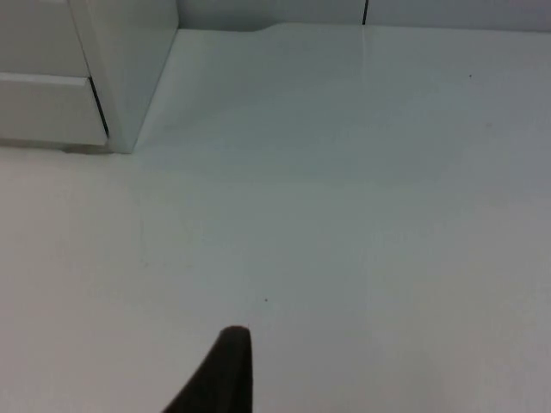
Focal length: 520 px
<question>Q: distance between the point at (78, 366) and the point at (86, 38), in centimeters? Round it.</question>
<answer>Around 27 cm, point to point.</answer>
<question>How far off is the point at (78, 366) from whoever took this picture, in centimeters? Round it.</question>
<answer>40 cm from the camera.</answer>
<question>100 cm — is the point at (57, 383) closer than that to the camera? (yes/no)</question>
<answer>yes</answer>
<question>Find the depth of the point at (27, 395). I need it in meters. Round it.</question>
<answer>Maybe 0.39 m.</answer>
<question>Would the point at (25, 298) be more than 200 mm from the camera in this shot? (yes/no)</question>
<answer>yes</answer>
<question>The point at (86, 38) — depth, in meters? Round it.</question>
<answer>0.44 m from the camera.</answer>
